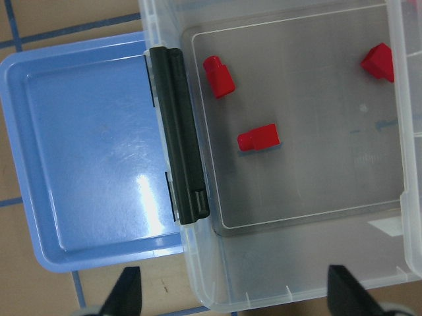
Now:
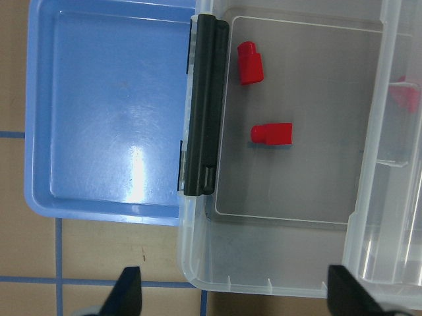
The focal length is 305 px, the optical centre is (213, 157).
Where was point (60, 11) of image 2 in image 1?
[28, 75]
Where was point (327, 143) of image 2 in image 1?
[315, 133]
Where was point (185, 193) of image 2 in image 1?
[182, 223]
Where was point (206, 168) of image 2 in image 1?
[196, 192]
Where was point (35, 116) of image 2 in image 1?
[28, 180]
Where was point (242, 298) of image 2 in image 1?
[273, 306]
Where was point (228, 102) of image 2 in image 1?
[208, 118]
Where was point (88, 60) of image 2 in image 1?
[65, 114]
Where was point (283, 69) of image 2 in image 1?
[253, 73]
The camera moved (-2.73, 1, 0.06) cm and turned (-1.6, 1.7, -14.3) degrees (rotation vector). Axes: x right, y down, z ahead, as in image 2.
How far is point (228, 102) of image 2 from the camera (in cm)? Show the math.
In image 1: (208, 118)
Lens distortion: small
Without the rotation = (208, 118) rotated by (1.6, -1.7, 14.3) degrees = (210, 108)
Parallax in x = 210 - 228 = -18 px
Pixels from centre = 210 - 213 = -3 px
Depth = (focal length * move right - pixels from centre * move ahead) / parallax = (305 * (-2.73) - (-3) * 0.06) / (-18) = (-832.65 - (-0.18)) / (-18) = -832.47 / (-18) = 46.2 cm
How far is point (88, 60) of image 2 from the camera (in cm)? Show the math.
In image 1: (65, 114)
Lens distortion: small
Without the rotation = (65, 114) rotated by (1.6, -1.7, 14.3) degrees = (70, 68)
Parallax in x = 70 - 88 = -18 px
Pixels from centre = 70 - 213 = -143 px
Depth = (focal length * move right - pixels from centre * move ahead) / parallax = (305 * (-2.73) - (-143) * 0.06) / (-18) = (-832.65 - (-8.58)) / (-18) = -824.07 / (-18) = 45.8 cm
